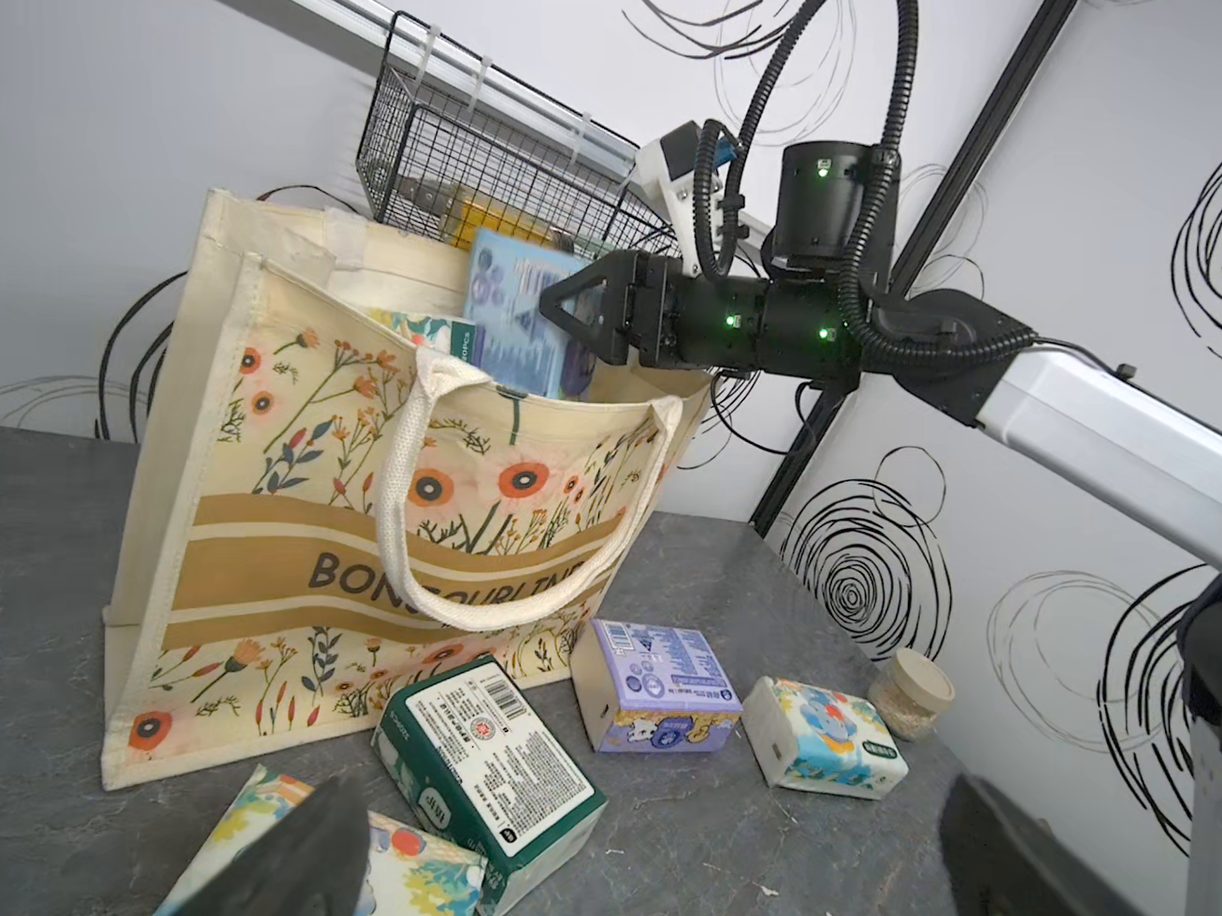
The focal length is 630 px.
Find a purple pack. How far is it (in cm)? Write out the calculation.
Pixel: (654, 691)
Endpoints: (575, 685), (731, 685)
Span in pixels = 731 − 575 = 156 px
Real span ≈ 14.5 cm
Depth = focal length × real span ÷ span in pixels = 630 × 14.5 ÷ 156 = 58.6 cm
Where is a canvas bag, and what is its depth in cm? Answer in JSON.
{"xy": [305, 593], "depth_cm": 39.1}
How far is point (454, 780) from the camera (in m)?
0.398
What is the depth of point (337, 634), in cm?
42.3
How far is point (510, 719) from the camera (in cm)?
45.1
